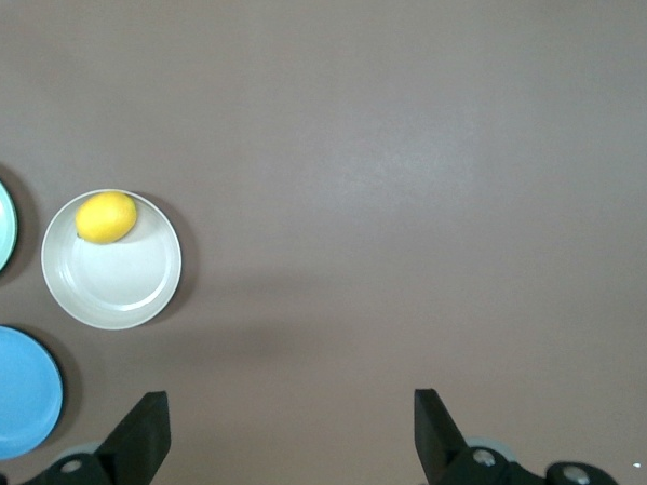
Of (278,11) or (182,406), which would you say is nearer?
(278,11)

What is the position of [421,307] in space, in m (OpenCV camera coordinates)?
(0.144, 0.095, 0.613)

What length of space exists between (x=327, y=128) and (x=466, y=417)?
47.5 cm

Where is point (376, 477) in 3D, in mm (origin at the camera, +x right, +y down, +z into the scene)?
(81, 359, 633)

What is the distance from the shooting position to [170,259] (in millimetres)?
600

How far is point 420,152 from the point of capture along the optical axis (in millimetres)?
597

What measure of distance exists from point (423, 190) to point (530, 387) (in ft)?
1.10

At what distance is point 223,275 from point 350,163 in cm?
24.7

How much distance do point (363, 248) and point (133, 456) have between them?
0.50m

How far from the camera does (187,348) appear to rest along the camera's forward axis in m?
0.62

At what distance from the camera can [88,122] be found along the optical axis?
59.7 cm

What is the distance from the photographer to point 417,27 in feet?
1.92

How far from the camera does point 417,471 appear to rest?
24.87 inches

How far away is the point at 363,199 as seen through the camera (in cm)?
60.2

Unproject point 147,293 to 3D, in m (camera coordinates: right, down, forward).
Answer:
(-0.256, 0.074, 0.605)

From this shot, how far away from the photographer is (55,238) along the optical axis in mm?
589

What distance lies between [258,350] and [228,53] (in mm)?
431

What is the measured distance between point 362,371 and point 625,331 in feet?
1.29

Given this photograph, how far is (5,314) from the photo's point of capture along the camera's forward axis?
617 millimetres
